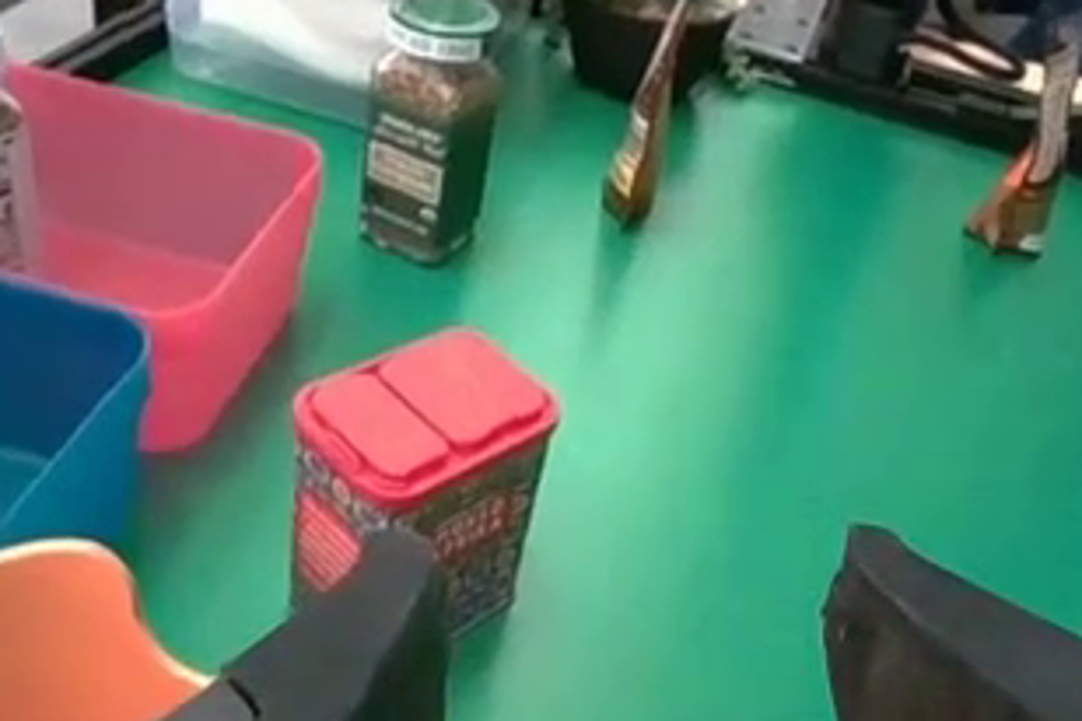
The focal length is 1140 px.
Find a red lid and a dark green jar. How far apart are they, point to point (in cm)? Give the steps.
Red lid: at (418, 467), depth ≈ 29.8 cm
Dark green jar: at (432, 120), depth ≈ 47.6 cm
Gap in the image plane ≈ 13.4 cm
Depth gap = 47.6 − 29.8 = 17.8 cm
Total distance = √(gap in the image plane² + depth gap²) = √(13.4² + 17.8²) = 22.3 cm
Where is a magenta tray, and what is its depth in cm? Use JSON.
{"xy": [131, 225], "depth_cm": 50.0}
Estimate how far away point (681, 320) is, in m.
0.527
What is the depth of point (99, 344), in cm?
35.7
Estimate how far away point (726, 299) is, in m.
0.546
